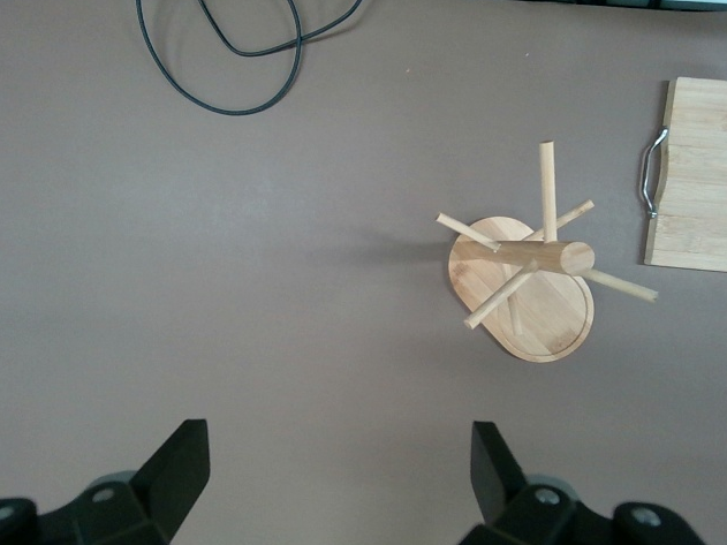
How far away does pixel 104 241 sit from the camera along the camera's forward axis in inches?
24.12

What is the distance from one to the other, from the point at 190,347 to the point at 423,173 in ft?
1.306

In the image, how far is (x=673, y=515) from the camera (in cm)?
9.6

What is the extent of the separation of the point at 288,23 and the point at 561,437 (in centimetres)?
67.2

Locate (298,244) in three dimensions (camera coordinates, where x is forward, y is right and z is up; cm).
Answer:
(60.6, -8.7, 3.7)

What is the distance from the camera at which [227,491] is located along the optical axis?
24.90 inches

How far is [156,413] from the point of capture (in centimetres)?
62.7

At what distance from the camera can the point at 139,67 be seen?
0.596 meters

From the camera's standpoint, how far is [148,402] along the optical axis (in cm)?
62.6

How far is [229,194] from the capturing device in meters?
0.604

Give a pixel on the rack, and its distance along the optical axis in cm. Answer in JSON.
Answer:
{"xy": [548, 319], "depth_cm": 59.3}

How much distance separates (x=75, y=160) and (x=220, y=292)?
0.264 m

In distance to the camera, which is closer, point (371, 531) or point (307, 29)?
point (307, 29)

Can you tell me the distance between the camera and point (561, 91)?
583 mm

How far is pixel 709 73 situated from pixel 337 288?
56.1 centimetres

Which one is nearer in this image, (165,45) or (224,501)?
(165,45)

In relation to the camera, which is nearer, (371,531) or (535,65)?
(535,65)

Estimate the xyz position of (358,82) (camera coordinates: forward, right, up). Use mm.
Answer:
(590, -6, 251)
